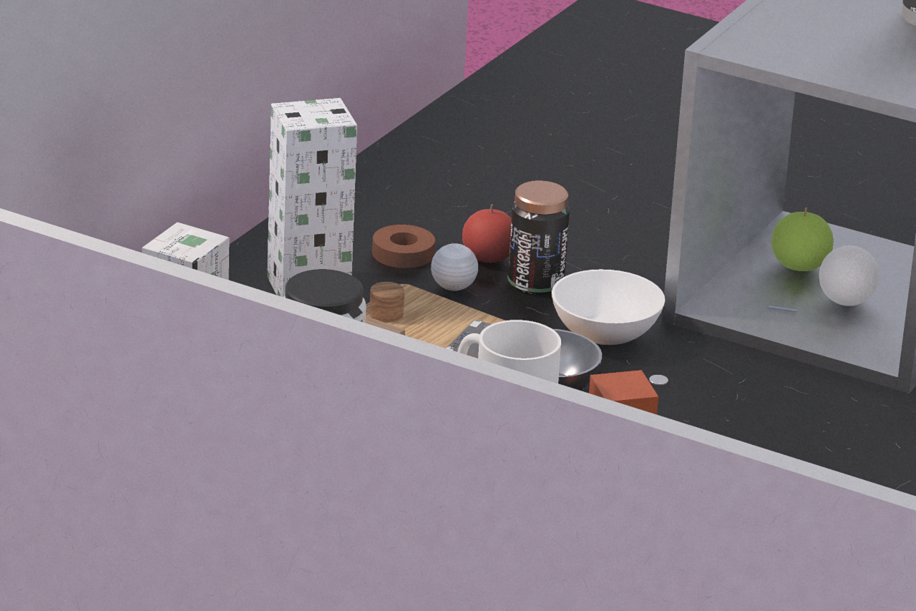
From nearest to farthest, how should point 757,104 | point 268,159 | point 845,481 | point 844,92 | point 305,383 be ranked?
point 845,481, point 305,383, point 844,92, point 757,104, point 268,159

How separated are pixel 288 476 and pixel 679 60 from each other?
1.55 m

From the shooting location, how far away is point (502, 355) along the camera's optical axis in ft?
11.25

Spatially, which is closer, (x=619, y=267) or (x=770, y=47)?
(x=770, y=47)

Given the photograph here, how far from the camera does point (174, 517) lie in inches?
119.82

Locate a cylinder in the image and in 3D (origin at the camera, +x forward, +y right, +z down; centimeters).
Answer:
[386,301], at (370.0, -7.8, -0.4)

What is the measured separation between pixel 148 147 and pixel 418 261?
1.327 ft

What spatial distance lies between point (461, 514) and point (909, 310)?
34.36 inches

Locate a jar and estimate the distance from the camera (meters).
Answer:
[538,237], 3.747 meters

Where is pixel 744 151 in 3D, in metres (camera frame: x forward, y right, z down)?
(3.795, 0.320, -0.172)

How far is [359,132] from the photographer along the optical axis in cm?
450.4

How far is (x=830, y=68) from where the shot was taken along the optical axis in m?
3.57

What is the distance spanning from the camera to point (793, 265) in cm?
381.0

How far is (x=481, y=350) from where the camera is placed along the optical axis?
344.9 centimetres

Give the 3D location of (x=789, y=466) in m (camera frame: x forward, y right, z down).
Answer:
(2.695, 0.263, 0.128)

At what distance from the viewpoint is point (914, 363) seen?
11.864 feet

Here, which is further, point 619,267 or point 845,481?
point 619,267

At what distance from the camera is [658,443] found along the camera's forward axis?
2.74 m

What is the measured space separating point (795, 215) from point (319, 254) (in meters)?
0.54
